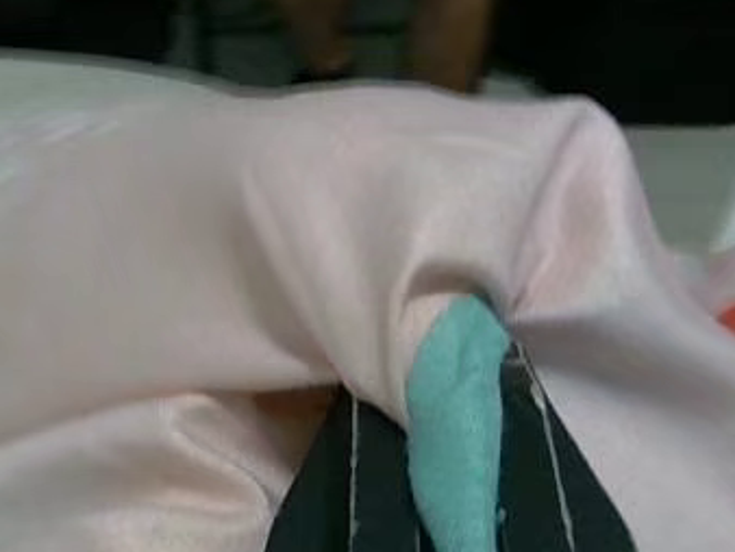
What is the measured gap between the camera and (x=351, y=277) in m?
0.10

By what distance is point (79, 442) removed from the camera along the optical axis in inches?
4.28

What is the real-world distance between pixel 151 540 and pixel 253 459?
0.046 ft

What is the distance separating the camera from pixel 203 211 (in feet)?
0.38

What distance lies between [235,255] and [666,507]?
6.1 centimetres

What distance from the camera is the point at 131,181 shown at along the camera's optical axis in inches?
5.07

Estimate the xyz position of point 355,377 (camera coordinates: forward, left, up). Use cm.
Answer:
(8.8, 0.1, -1.0)

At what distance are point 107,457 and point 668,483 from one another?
0.07m

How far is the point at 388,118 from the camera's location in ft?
0.38

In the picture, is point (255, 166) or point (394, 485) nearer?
point (394, 485)

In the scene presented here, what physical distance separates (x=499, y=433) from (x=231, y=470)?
0.03m

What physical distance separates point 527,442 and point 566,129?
5.8 centimetres

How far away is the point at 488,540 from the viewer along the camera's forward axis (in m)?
0.07

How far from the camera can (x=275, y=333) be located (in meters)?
0.10

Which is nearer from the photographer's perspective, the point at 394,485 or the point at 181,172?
the point at 394,485

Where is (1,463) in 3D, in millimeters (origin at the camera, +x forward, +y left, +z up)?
(111, 46, -23)

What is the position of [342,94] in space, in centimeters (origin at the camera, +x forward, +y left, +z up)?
(12.6, 0.4, 2.6)

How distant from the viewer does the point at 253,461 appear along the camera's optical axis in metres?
0.10

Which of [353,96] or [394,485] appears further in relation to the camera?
[353,96]

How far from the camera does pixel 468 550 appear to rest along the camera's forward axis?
0.237ft

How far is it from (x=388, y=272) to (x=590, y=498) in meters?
0.03
